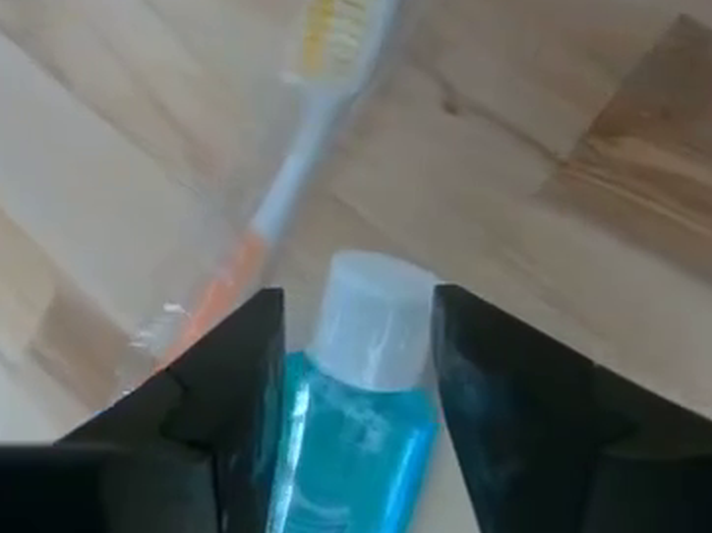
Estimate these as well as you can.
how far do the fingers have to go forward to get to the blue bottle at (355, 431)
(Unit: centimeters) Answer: Around 0.7 cm forward.
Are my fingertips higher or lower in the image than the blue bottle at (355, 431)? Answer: The fingertips are higher in the image.
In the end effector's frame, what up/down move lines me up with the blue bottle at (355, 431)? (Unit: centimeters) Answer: Move 3.2 cm down.
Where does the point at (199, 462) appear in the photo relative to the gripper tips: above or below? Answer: In the photo, the point at (199, 462) is below the gripper tips.
